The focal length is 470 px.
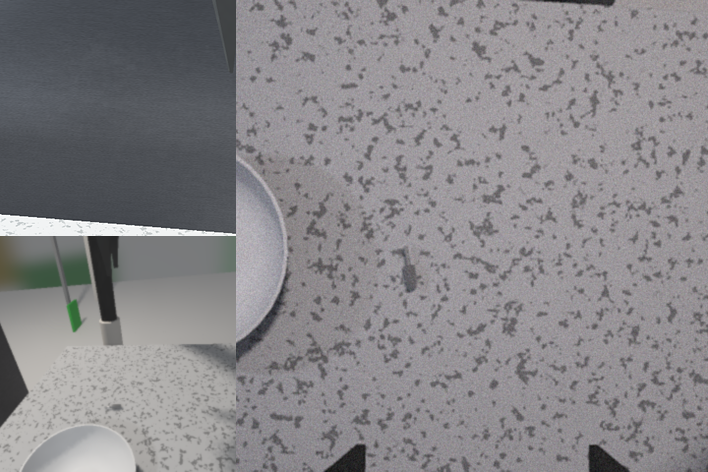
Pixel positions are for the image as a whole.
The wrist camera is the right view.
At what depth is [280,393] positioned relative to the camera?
44.1cm

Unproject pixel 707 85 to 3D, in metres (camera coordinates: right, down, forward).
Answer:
(0.218, -0.139, 0.432)

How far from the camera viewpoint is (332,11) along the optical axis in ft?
1.410

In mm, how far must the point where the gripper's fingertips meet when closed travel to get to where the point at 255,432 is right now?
378

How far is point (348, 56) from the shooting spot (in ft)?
1.414

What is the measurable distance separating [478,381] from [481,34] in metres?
0.322

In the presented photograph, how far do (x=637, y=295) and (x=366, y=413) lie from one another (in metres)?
0.278

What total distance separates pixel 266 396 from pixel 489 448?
216 mm

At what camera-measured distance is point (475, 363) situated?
0.440m

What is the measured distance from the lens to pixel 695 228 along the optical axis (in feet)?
1.432

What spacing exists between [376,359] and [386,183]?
16.5 centimetres

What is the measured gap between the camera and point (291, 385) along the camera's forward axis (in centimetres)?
44.1

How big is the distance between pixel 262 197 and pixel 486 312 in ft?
0.741

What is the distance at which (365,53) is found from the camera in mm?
431

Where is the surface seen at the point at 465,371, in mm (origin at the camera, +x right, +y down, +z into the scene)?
(-6, 128, 441)

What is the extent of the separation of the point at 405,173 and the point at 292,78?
0.136 meters

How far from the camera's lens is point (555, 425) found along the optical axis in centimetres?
44.2

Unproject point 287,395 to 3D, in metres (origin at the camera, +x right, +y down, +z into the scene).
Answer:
(-0.173, 0.149, 0.441)

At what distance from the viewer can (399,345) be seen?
44.0 centimetres
